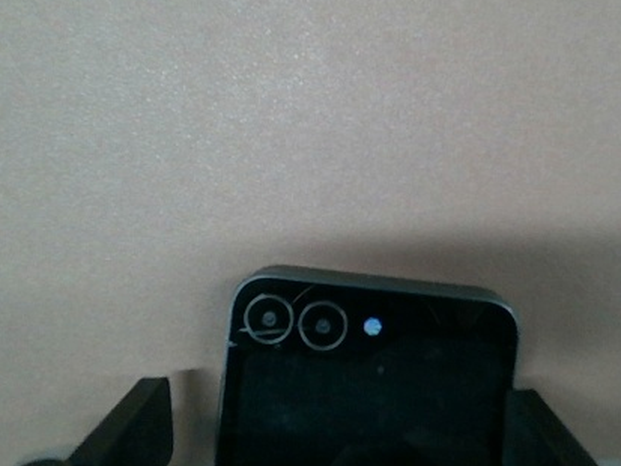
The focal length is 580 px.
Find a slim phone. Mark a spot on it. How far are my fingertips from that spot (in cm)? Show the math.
Where the fingertips would meet: pixel (347, 396), depth ≈ 16.4 cm
Slim phone: pixel (367, 385), depth ≈ 14.2 cm
Forward = object depth - fingertip depth = 14.2 - 16.4 = -2.2 cm
Right of the fingertips ≈ 0.6 cm
Down from the fingertips ≈ -1.0 cm
Distance = √(forward² + right² + down²) = √((-2.2)² + 0.6² + (-1.0)²) = 2.5 cm
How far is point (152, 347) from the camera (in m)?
0.157
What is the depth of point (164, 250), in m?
0.157
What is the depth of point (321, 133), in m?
0.157
